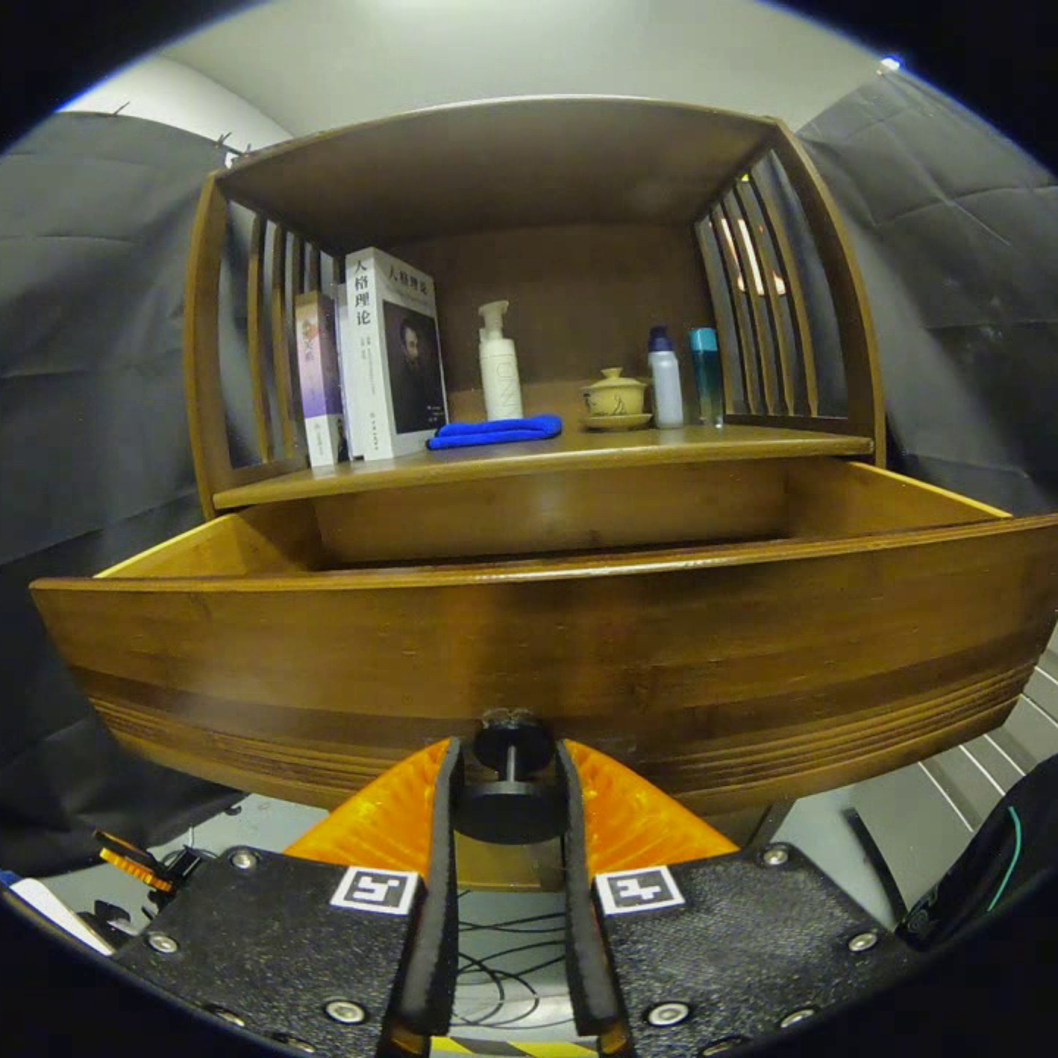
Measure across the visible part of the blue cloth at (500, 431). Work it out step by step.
True size ≈ 13.9 cm
Endpoints: (431, 438), (561, 425)
Apparent size = √((561 - 431)² + (438 - 425)²) = 131 px
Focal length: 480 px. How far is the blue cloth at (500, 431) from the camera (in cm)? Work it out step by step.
Distance from the camera = focal length · true size / apparent size = 480 · 13.9 / 131 = 50.9 cm
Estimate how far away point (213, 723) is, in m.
0.166
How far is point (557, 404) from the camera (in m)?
0.615
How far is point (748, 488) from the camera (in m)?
0.400
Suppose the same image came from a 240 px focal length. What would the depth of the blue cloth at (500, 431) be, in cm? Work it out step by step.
Distance from the camera = focal length · true size / apparent size = 240 · 13.9 / 131 = 25.5 cm
